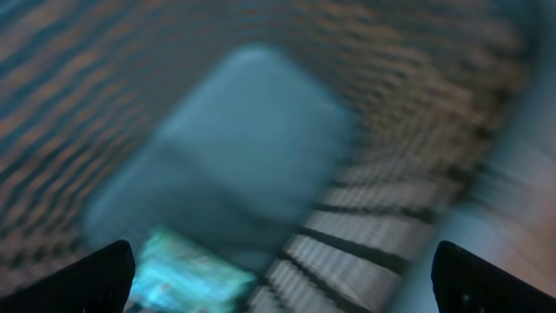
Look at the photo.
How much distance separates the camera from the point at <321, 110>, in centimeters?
It's 42.0cm away.
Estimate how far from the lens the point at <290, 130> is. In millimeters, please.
It's roughly 405mm from the lens.
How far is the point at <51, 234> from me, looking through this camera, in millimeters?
Maybe 336mm.
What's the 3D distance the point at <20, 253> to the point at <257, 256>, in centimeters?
Best guess: 27.6cm.
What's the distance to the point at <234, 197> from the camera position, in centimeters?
Roughly 37.7cm from the viewpoint.
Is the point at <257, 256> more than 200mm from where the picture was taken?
Yes
